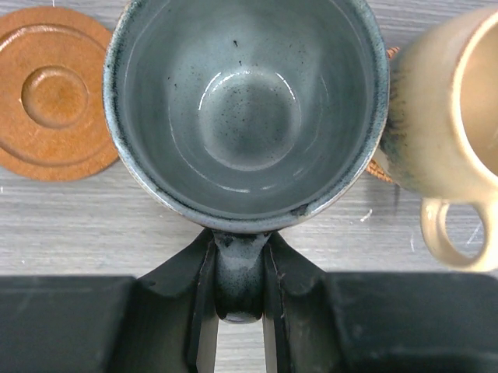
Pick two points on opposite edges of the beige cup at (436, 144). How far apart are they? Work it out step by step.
Physical size ≈ 12.8 cm
Endpoints: (436, 27), (436, 257)
Size in pixels = 257 − 27 = 230 px
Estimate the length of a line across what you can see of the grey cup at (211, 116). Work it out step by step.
Physical size ≈ 8.3 cm
Endpoints: (106, 116), (385, 116)
Size in pixels = 385 − 106 = 279 px
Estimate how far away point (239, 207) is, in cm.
10.8
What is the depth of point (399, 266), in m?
0.233
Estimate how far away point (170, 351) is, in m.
0.061
